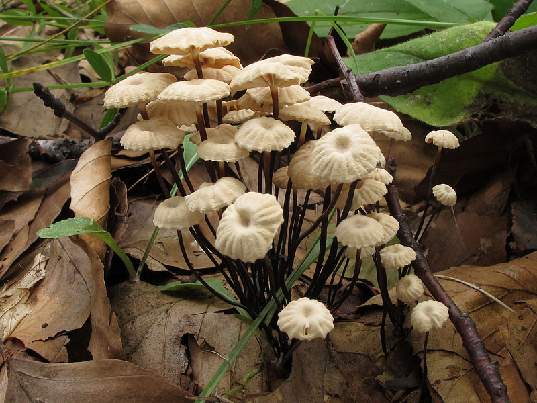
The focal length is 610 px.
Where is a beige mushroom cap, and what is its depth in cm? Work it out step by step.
Pixel: (190, 41)
Edge pixels: (149, 46), (233, 35)
Apparent size = √((233 − 149)² + (46 − 35)²) = 85 px
True size ≈ 1.4 cm
Depth = focal length × true size / apparent size = 610 × 1.4 / 85 = 10.0 cm
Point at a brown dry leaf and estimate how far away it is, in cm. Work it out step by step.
Pixel: (172, 332)
Edge pixels: (111, 303), (262, 382)
Apparent size = √((262 − 111)² + (382 − 303)²) = 170 px
True size ≈ 3.2 cm
Depth = focal length × true size / apparent size = 610 × 3.2 / 170 = 11.5 cm
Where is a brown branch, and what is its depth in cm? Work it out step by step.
Pixel: (72, 116)
Edge pixels: (33, 91), (109, 133)
Apparent size = √((109 − 33)² + (133 − 91)²) = 87 px
True size ≈ 1.8 cm
Depth = focal length × true size / apparent size = 610 × 1.8 / 87 = 12.6 cm
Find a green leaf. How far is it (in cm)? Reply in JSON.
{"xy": [99, 64], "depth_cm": 13.5}
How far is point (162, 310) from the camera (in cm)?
11.8
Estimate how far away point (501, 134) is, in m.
0.14
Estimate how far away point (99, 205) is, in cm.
12.5
